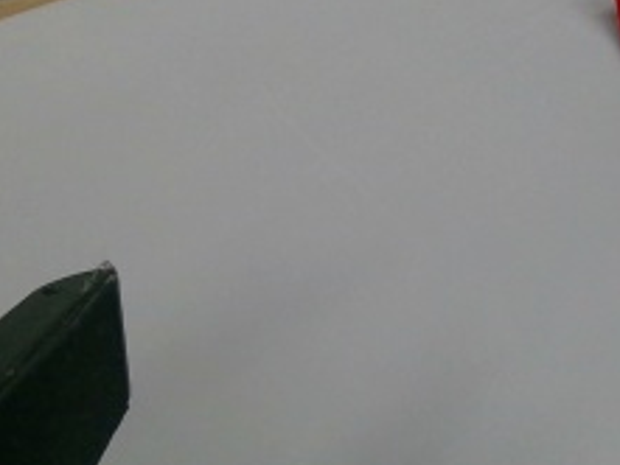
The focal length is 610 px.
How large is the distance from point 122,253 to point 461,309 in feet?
0.418

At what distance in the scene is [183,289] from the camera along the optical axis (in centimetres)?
21.8

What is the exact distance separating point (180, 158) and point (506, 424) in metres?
0.177

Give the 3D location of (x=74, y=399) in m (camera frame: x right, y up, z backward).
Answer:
(-0.031, -0.022, -0.079)

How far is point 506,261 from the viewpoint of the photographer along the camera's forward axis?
0.703 ft

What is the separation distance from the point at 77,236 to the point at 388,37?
0.197 m

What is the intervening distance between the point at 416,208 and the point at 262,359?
8.8 centimetres

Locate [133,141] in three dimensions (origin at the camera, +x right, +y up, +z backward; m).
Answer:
(-0.082, 0.042, -0.286)

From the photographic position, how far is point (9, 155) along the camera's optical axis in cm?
28.5

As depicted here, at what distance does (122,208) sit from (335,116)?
0.105m

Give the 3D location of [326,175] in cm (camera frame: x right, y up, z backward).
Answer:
(0.7, 2.4, -25.8)

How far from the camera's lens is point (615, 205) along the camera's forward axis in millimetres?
229

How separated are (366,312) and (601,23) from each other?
234mm

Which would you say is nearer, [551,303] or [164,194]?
[551,303]

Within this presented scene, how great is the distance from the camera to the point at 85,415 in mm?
82

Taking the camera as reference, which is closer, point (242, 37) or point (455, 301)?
point (455, 301)

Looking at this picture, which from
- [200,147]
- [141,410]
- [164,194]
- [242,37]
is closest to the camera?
[141,410]

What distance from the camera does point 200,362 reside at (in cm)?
19.5

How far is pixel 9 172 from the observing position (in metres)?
0.276

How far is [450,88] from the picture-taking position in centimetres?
29.8

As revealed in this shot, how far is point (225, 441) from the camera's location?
174mm

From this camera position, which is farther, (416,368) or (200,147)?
(200,147)

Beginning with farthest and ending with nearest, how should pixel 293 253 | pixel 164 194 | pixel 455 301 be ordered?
pixel 164 194
pixel 293 253
pixel 455 301
